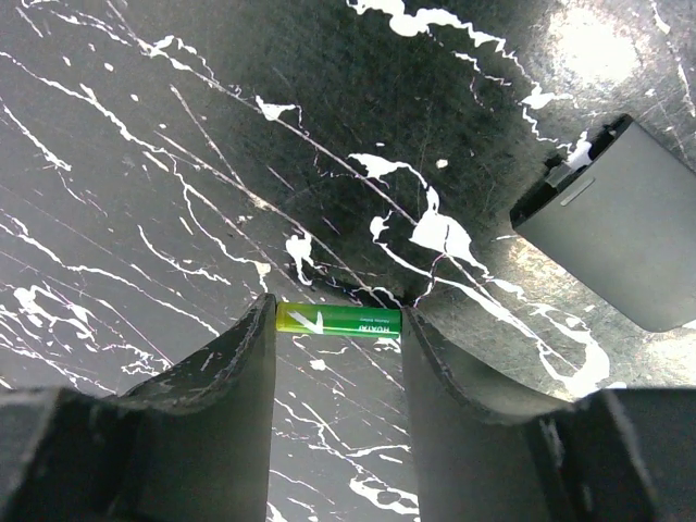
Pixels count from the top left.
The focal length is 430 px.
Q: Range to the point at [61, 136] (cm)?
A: 14.6 centimetres
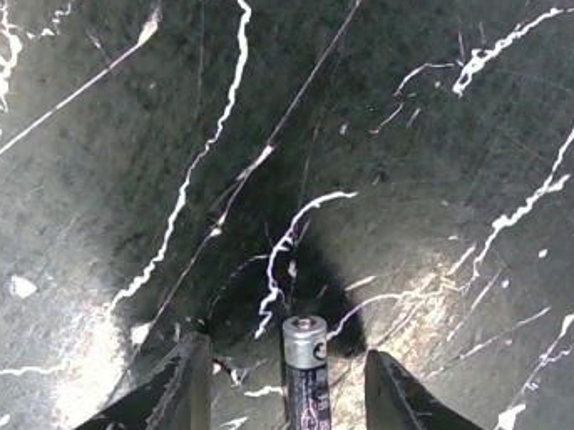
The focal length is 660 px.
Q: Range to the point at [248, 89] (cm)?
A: 13.9 centimetres
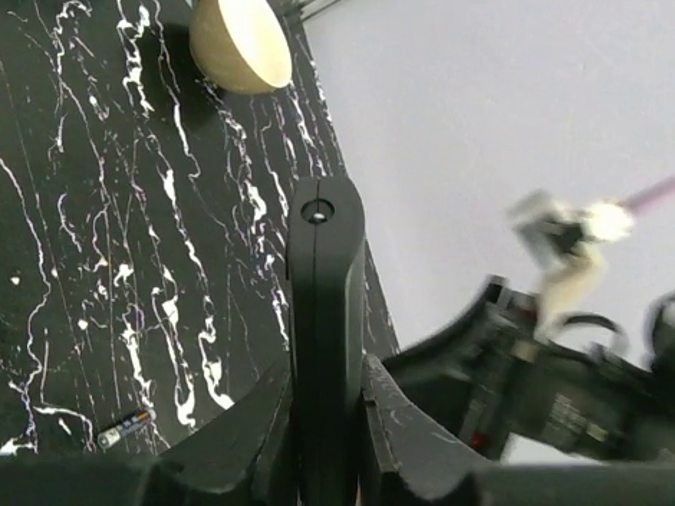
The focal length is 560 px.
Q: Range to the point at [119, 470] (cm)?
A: 3.4 centimetres
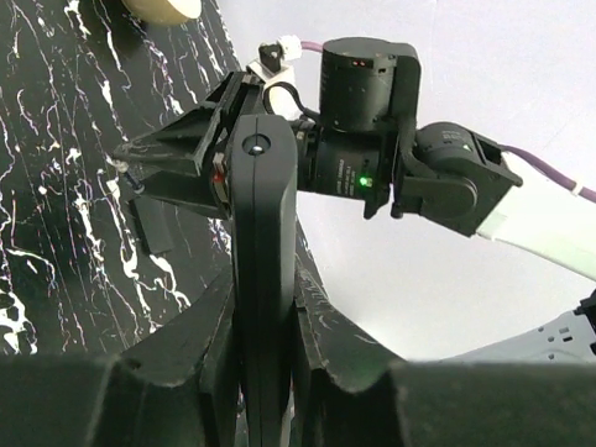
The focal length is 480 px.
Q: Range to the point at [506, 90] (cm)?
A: 76.7 centimetres
